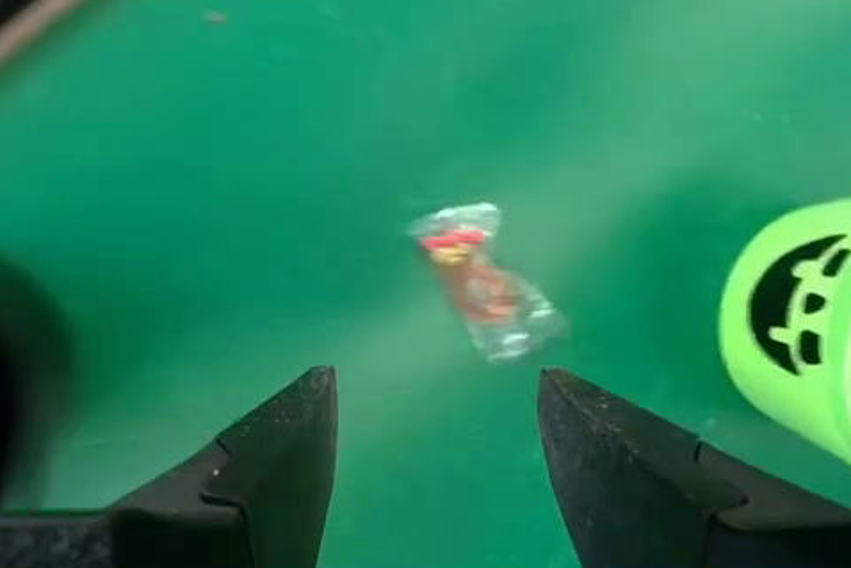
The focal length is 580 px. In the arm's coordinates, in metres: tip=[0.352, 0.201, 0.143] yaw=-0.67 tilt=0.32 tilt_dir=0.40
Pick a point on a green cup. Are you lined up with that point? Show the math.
Green cup: pixel (835, 310)
Spot straight below the gripper: (361, 315)
Error right in the picture: about 0.162 m
Error up in the picture: about 0.005 m
Picture right, in the arm's axes = (cos(yaw), sin(yaw)) = (cos(-0.67), sin(-0.67)) = (0.784, -0.621)
Picture up, in the arm's axes = (-sin(yaw), cos(yaw)) = (0.621, 0.784)
Move = error right * picture right + error up * picture up = 0.162 * (0.784, -0.621) + 0.005 * (0.621, 0.784) = (0.130, -0.097) m
Goal = tip + move = (0.352, 0.201) + (0.130, -0.097) = (0.482, 0.104) m
Length of the move = sqrt(0.130^2 + (-0.097)^2) = 0.162 m
Lined up (within 0.02 m)? 0.162 >= 0.02, so no
